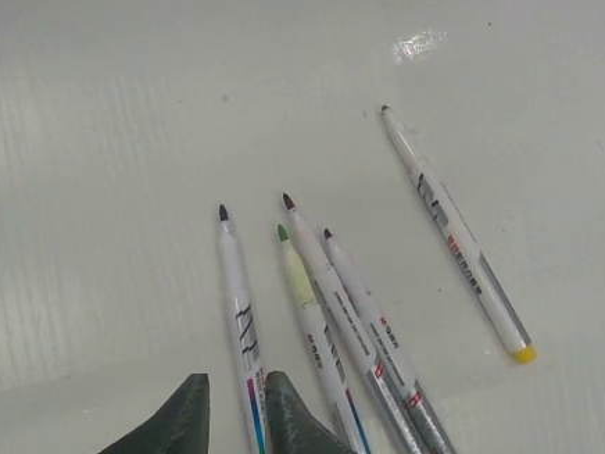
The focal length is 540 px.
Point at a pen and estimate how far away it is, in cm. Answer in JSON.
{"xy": [464, 249], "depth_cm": 23.2}
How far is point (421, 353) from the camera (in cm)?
23.8
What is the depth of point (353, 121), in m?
0.231
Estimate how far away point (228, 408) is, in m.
0.224
